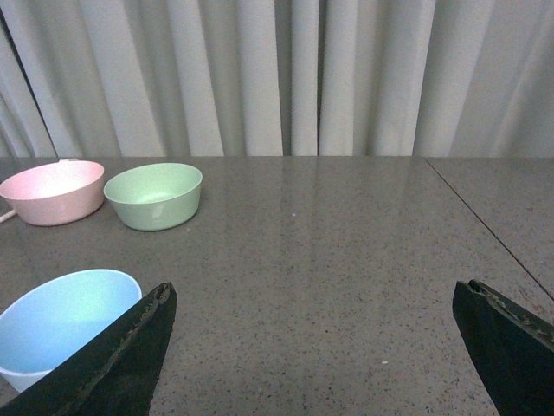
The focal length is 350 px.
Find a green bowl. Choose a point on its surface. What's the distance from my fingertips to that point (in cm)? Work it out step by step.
Where the fingertips would meet: pixel (304, 289), depth: about 10.0 cm
Green bowl: pixel (147, 186), depth: about 47.9 cm
Forward = object depth - fingertip depth = 47.9 - 10.0 = 37.9 cm
Right of the fingertips: about -18.9 cm
Down from the fingertips: about -5.8 cm
Total distance = sqrt(forward^2 + right^2 + down^2) = sqrt(37.9^2 + (-18.9)^2 + (-5.8)^2) = 42.7 cm
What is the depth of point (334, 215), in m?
0.442
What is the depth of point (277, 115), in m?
0.600
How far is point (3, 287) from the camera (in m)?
0.333
